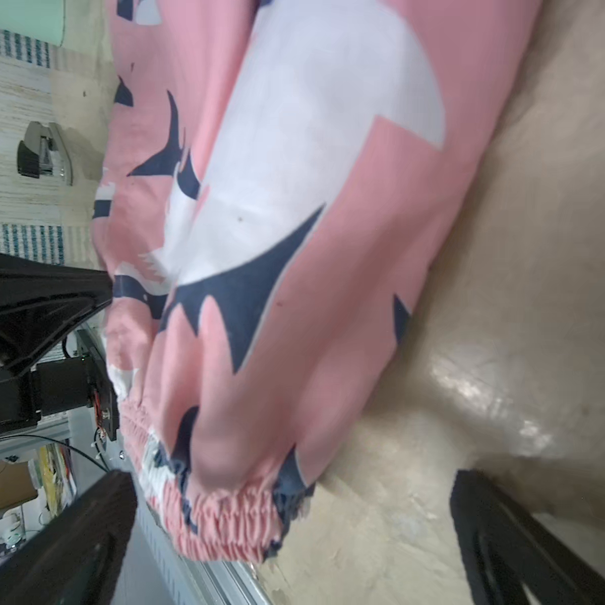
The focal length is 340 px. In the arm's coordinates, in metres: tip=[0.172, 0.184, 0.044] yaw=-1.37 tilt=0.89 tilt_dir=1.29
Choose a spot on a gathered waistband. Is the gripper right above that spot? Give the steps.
Gathered waistband: pixel (234, 518)
Spot straight below the gripper: (302, 490)
Error right in the image ≈ -0.015 m
Error up in the image ≈ -0.010 m
Image right, in the arm's axes = (cos(yaw), sin(yaw)) = (cos(-1.37), sin(-1.37)) = (0.199, -0.980)
Image up, in the arm's axes = (-sin(yaw), cos(yaw)) = (0.980, 0.199)
Move = error right * image right + error up * image up = -0.015 * (0.199, -0.980) + (-0.010) * (0.980, 0.199) = (-0.013, 0.013) m
New position = tip + move = (0.172, 0.184) + (-0.013, 0.013) = (0.159, 0.197) m
Distance to move = sqrt((-0.013)^2 + 0.013^2) = 0.018 m
Lined up (within 0.02 m)? 0.018 < 0.02, so yes
